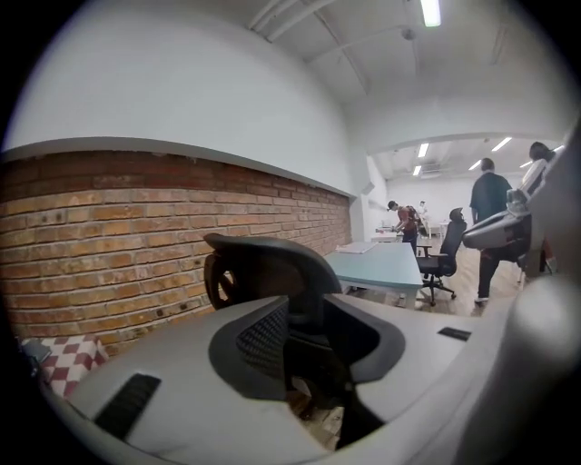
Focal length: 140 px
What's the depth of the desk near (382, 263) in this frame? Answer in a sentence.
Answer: The desk near (382, 263) has a depth from the camera of 35.4 inches.
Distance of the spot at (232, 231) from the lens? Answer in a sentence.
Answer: The z-distance from the camera to the spot at (232, 231) is 25.3 inches.
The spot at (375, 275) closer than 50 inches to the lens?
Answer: Yep.
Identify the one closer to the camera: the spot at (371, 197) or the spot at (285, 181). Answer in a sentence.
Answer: Between the spot at (371, 197) and the spot at (285, 181), the one closer to the camera is the spot at (285, 181).
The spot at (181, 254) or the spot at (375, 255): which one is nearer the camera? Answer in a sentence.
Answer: Between the spot at (181, 254) and the spot at (375, 255), the one closer to the camera is the spot at (181, 254).
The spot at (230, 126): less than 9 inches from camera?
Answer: Nope.
